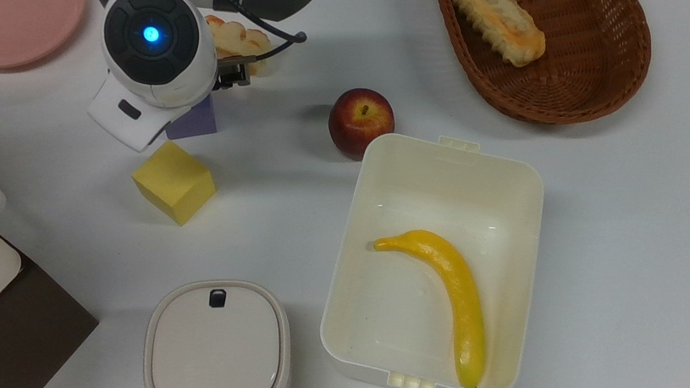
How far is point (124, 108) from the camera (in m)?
0.70
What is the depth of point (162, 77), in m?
0.57
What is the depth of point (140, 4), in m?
0.56
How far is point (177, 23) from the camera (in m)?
0.56
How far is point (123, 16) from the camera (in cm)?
55.5
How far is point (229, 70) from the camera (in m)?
0.81
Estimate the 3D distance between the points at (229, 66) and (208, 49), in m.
0.22
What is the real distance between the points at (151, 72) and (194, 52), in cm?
3.5
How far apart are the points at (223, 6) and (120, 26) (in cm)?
10.6
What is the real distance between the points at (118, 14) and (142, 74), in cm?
4.6
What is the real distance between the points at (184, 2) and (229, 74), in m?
0.26
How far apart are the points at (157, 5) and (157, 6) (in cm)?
0.1
